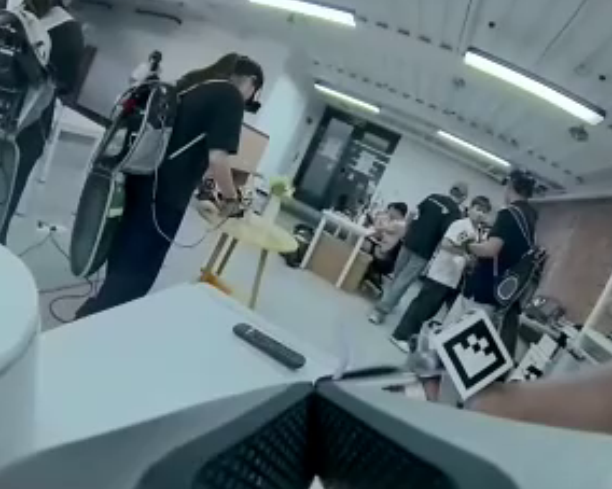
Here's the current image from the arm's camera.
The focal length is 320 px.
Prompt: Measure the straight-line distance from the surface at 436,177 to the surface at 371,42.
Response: 2.06 m.

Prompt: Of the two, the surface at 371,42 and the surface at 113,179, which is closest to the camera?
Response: The surface at 113,179.

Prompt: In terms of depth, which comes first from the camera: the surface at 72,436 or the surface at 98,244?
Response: The surface at 72,436.

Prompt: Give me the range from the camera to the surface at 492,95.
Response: 3.24 m.

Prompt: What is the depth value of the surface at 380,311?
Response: 3.41 m.

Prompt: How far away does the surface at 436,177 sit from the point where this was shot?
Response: 4.38 m.

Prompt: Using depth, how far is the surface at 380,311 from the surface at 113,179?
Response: 2.92 m.

